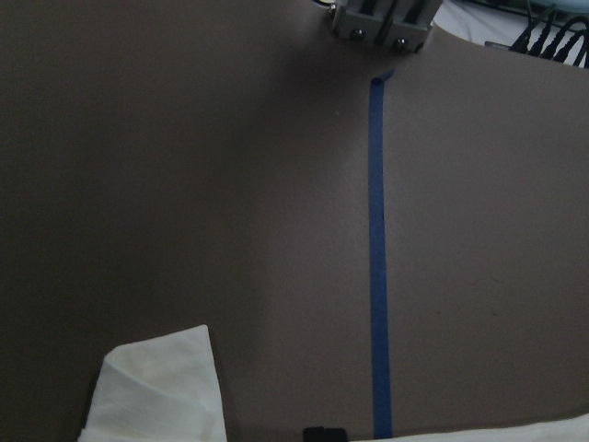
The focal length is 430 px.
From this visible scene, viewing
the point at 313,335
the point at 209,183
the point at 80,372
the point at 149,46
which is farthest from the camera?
the point at 149,46

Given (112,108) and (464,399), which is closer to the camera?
(464,399)

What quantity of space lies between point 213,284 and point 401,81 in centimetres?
21.8

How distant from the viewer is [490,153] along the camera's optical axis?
13.13 inches

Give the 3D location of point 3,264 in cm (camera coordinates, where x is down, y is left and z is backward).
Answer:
(2.2, 15.8, -23.1)

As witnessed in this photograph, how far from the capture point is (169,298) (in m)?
0.242

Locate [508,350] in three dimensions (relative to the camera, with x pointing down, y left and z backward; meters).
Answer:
(0.081, -0.136, -0.272)

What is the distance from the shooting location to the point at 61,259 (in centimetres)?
23.8

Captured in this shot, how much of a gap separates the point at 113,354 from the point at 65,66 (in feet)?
0.637

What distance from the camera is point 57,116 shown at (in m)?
0.272

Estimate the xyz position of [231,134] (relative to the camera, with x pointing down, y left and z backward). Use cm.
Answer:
(-6.0, 4.3, -29.2)

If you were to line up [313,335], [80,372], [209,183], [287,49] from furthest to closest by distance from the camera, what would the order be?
[287,49]
[209,183]
[313,335]
[80,372]

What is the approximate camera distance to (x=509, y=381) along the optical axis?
26.4 centimetres

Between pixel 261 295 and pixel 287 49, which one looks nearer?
pixel 261 295

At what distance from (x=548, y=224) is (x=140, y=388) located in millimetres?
297

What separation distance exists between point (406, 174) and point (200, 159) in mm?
145

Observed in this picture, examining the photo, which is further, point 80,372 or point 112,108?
point 112,108

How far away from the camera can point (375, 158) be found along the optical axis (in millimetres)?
308

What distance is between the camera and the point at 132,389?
8.58 inches

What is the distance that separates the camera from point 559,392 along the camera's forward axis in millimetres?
268

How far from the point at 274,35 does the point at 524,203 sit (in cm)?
23.0

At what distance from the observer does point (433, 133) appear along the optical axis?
328mm

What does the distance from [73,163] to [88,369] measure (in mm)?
123
